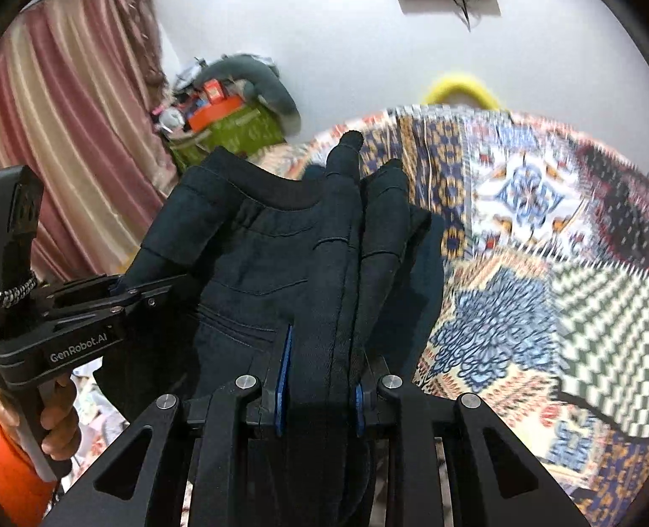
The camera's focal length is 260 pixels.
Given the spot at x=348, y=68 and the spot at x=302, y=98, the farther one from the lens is the spot at x=302, y=98.
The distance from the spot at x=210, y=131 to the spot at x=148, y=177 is 55.0 centimetres.
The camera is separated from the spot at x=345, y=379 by 8.7 centimetres.
